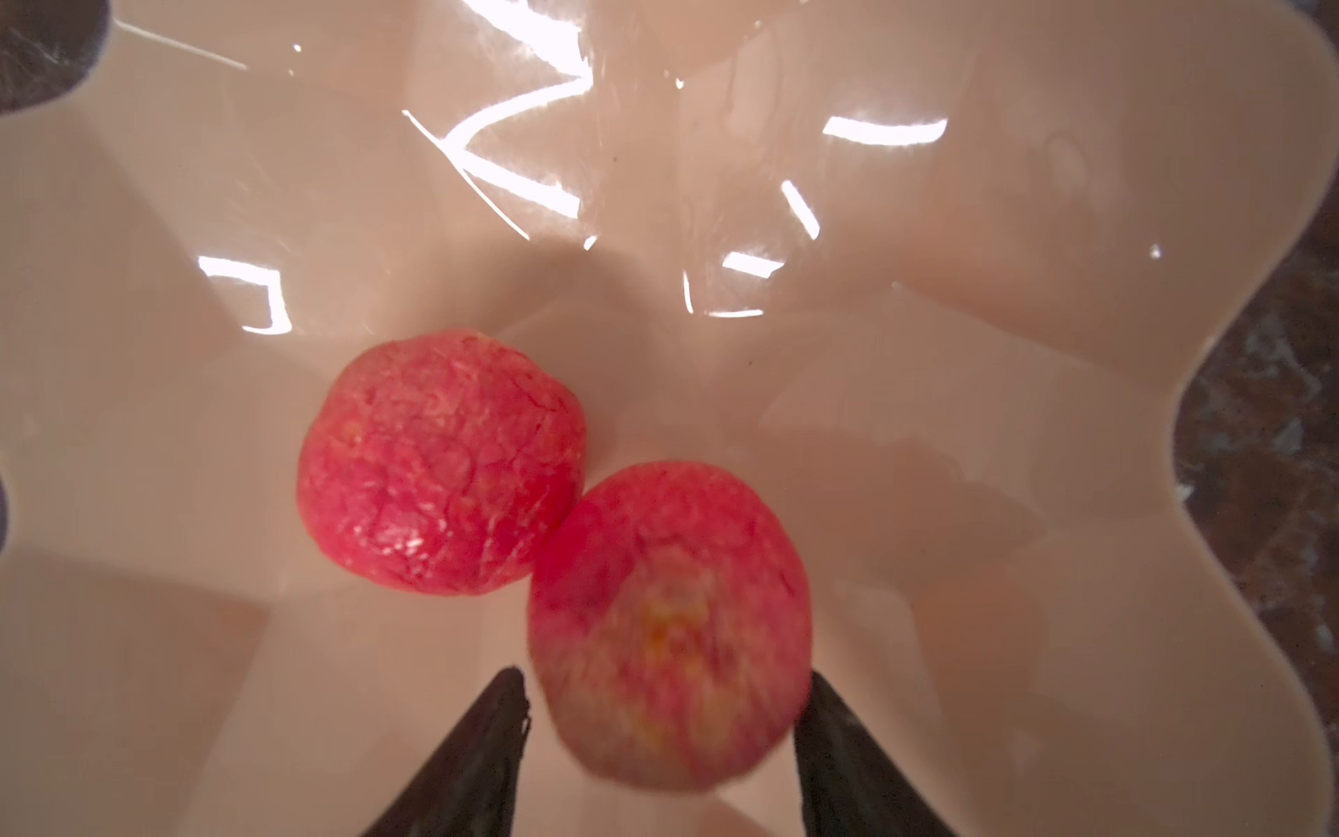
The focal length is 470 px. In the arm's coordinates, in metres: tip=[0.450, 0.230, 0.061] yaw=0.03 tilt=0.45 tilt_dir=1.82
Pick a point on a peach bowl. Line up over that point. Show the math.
Peach bowl: at (876, 251)
Spot straight below the gripper: (658, 688)
Offset right in the image ≈ 0.047 m
Offset up in the image ≈ 0.086 m
Image right, in the arm's axes = (cos(yaw), sin(yaw)) = (cos(0.03), sin(0.03)) = (1.000, 0.030)
Image up, in the arm's axes = (-sin(yaw), cos(yaw)) = (-0.030, 1.000)
Move = offset right * image right + offset up * image up = 0.047 * (1.000, 0.030) + 0.086 * (-0.030, 1.000) = (0.044, 0.087) m
Target = tip + move = (0.450, 0.230) + (0.044, 0.087) = (0.494, 0.317) m
Length of the move = sqrt(0.044^2 + 0.087^2) = 0.097 m
Lined up before the move (within 0.02 m)? 0.097 >= 0.02, so no
